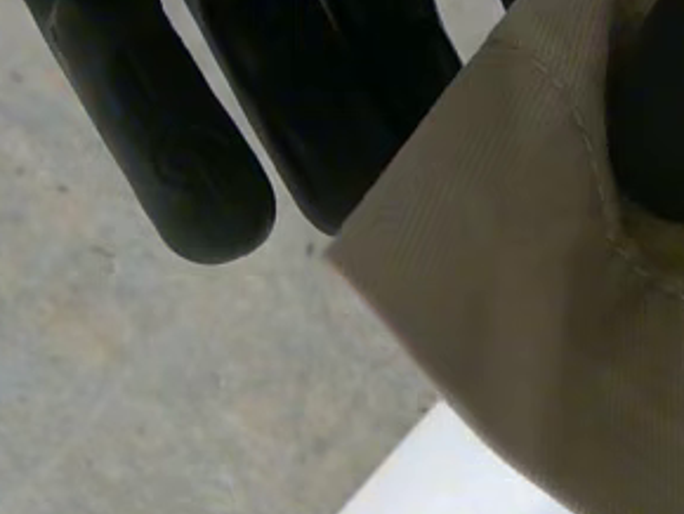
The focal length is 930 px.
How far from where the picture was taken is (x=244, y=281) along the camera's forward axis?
1.509 feet

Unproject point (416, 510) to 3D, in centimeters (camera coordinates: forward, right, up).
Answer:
(38.4, 3.2, -10.5)

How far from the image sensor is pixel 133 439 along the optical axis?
0.453 m

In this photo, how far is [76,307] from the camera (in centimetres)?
44.9

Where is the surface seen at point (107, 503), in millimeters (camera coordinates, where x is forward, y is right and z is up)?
(452, -108, -116)

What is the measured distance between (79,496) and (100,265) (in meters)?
0.108

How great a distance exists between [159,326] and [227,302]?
3.4 centimetres

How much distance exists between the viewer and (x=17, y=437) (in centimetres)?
44.6

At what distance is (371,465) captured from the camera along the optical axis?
469mm

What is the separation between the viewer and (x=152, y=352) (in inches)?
17.89

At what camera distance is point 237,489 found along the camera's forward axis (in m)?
0.460

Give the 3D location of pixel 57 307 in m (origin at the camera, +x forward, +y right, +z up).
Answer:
(0.448, -0.130, -0.023)

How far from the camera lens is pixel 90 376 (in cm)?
45.1

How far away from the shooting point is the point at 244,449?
0.461 meters
